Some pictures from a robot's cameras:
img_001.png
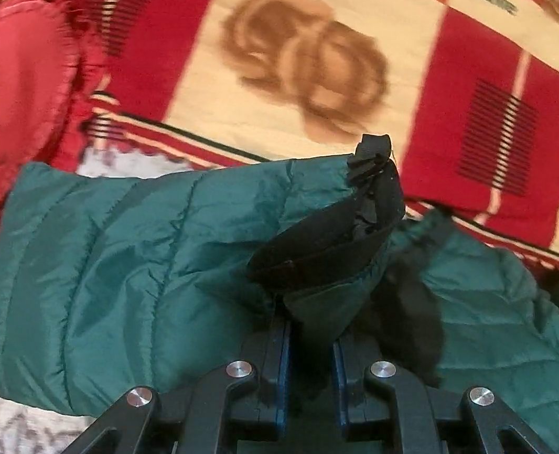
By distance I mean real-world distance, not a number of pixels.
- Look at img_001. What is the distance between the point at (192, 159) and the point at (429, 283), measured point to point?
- ~11.7 inches
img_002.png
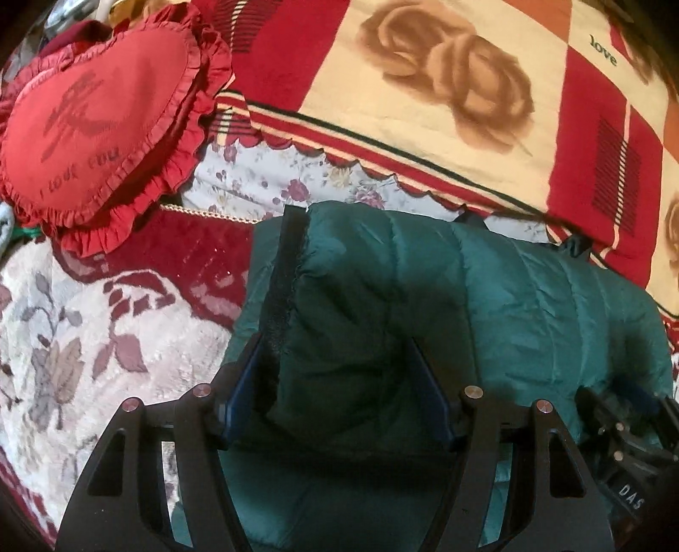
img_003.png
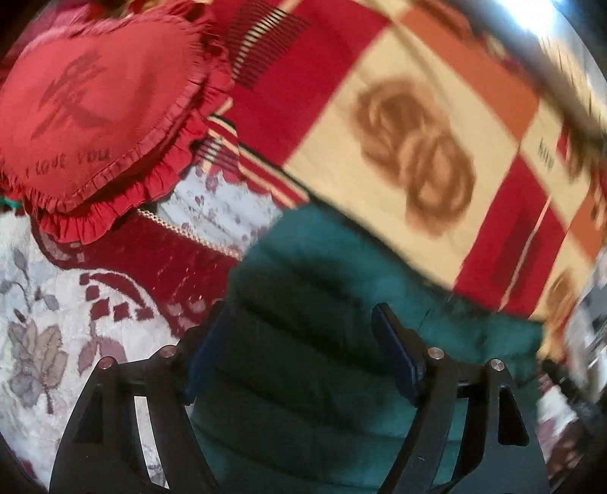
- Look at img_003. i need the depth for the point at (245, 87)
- ~9.0 inches
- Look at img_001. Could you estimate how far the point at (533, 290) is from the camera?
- ~11.9 inches
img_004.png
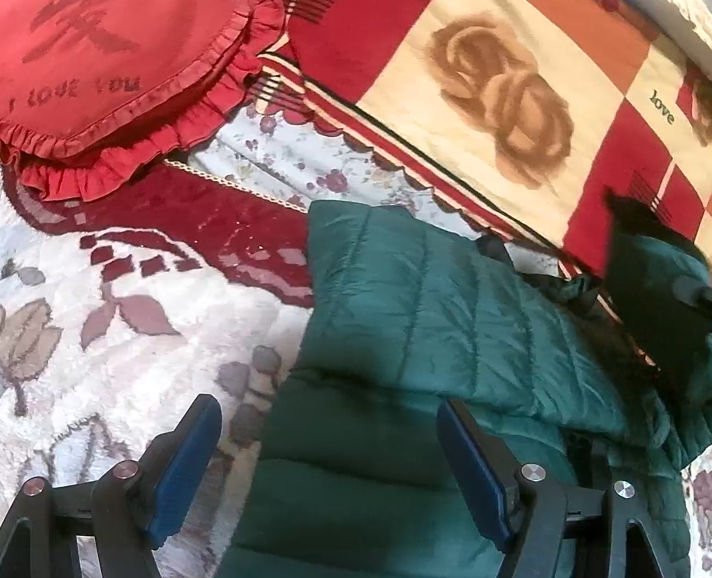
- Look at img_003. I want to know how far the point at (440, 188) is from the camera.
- ~10.2 inches
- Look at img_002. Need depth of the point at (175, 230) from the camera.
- ~10.5 inches
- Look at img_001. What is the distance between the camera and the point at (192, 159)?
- ~14.0 inches
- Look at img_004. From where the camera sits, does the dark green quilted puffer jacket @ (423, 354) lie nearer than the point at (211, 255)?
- yes
